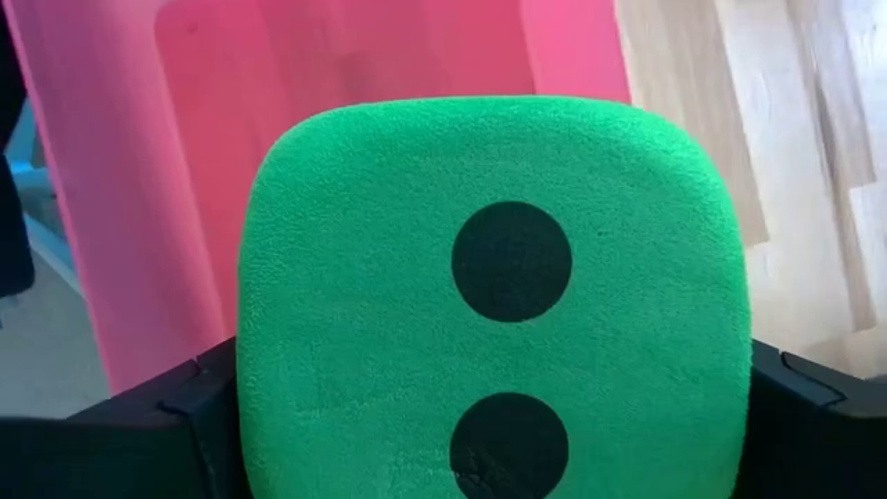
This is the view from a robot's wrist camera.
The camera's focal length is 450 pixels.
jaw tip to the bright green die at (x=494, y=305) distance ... 4.9 cm
